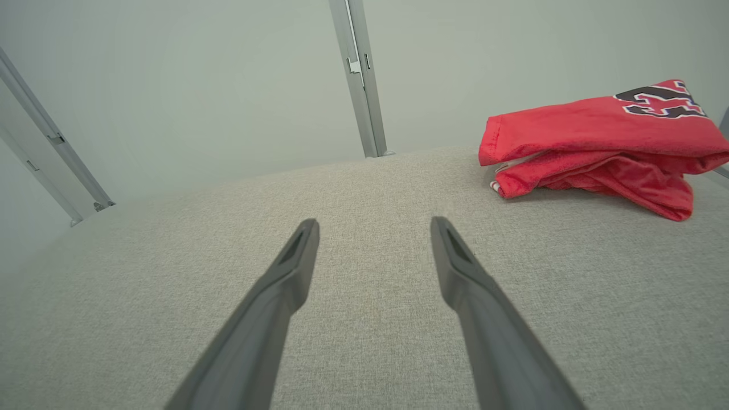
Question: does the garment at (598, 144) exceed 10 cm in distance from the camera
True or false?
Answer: True

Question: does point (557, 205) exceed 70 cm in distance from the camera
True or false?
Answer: False

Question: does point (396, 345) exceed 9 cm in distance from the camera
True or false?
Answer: True

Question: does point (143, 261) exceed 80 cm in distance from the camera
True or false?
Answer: False

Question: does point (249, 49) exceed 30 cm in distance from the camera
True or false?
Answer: True

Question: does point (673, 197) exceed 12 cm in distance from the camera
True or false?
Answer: True

